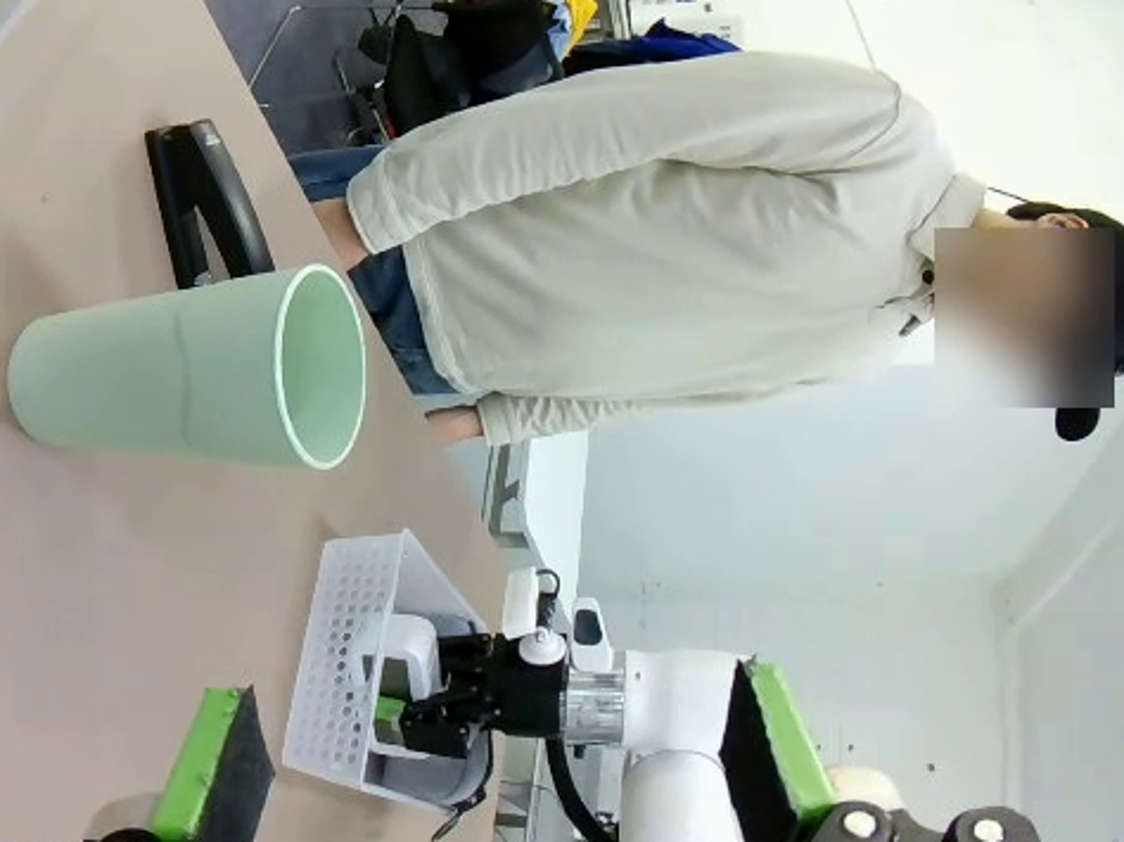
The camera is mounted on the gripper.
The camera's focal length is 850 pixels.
the pale green cup real width: 7.1 centimeters
the black stapler depth value: 47.9 centimeters
Distance (the black stapler at (195, 171), the pale green cup at (231, 368)): 21.5 centimeters
